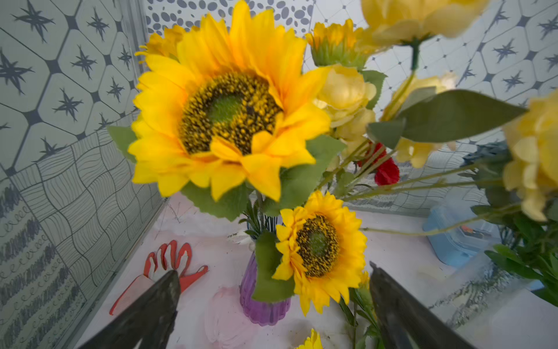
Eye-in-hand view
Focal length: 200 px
Where does the big sunflower seen at x=225, y=125 sit laterally compared with the fingertips, in inches?

1 inch to the left

Work out how far the gripper fingertips are from the small sunflower seen at x=322, y=245. In inches, please.

approx. 4 inches

Which way is the yellow tulip seen at x=400, y=21 from the hand, and how far along each of the hand's axes, in inches?

2 inches to the right, 4 inches up, 2 inches forward

What's the depth to the big sunflower seen at x=225, y=125, in inches?

approx. 3 inches

